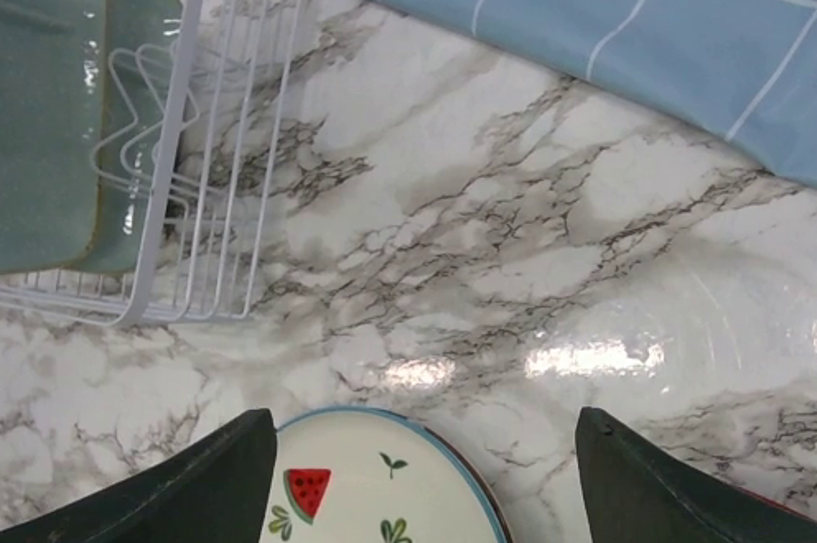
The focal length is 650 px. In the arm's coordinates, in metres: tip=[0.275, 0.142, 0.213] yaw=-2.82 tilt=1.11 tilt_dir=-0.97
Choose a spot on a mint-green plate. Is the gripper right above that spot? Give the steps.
Mint-green plate: pixel (142, 4)
Spot straight below the gripper: (630, 437)
Offset right in the image ≈ -0.285 m
Offset up in the image ≈ 0.290 m
Image right, in the arm's axes = (cos(yaw), sin(yaw)) = (cos(-2.82), sin(-2.82)) = (-0.949, -0.316)
Image up, in the arm's axes = (-sin(yaw), cos(yaw)) = (0.316, -0.949)
Move = offset right × image right + offset up × image up = -0.285 × (-0.949, -0.316) + 0.290 × (0.316, -0.949) = (0.362, -0.185) m
Goal = tip + move = (0.275, 0.142) + (0.362, -0.185) = (0.637, -0.043) m
Distance to move = √(0.362² + (-0.185)²) = 0.407 m
Lined up (within 0.02 m)? 0.407 ≥ 0.02, so no
